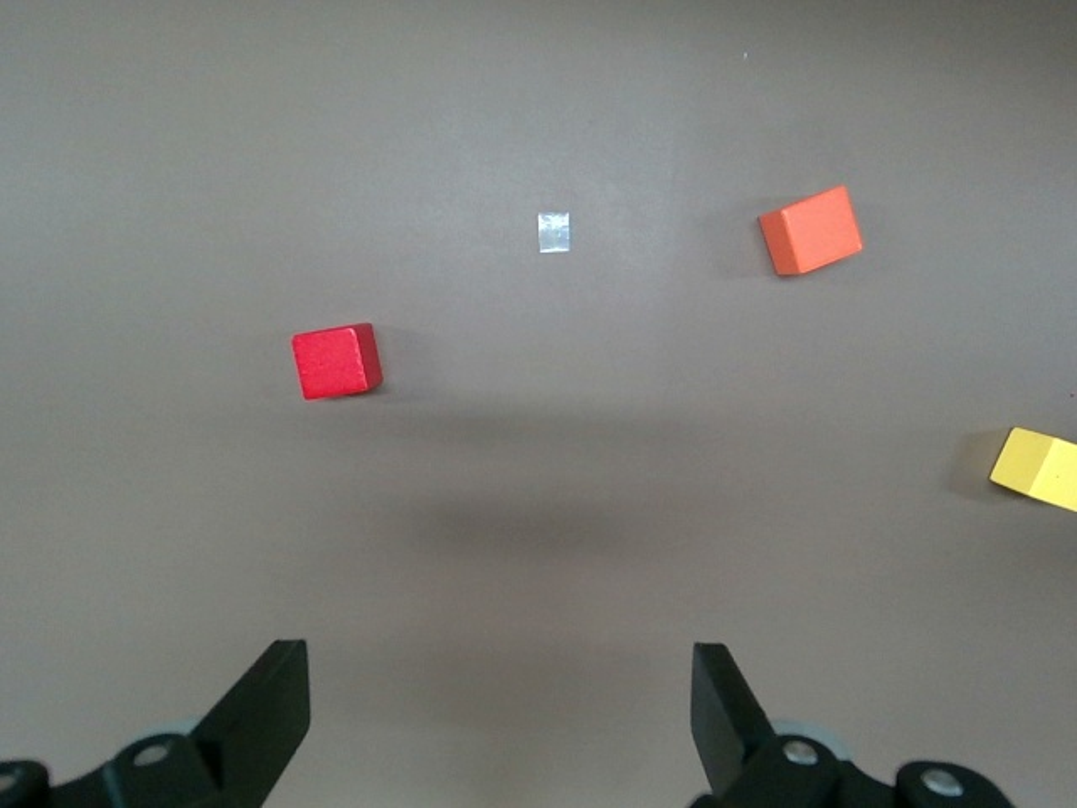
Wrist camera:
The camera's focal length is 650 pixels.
Edge to edge, how wide is the red block at <339, 362>? Answer: Close to 59 millimeters.
